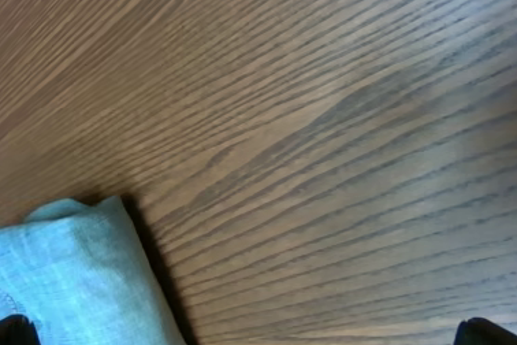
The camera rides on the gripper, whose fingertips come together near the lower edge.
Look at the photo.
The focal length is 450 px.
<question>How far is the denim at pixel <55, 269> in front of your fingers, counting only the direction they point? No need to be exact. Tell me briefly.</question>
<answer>161 mm.</answer>
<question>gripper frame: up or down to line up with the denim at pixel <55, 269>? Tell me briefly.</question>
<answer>It's down in the gripper's frame.</answer>
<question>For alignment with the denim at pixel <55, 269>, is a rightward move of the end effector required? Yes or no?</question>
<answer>No.</answer>
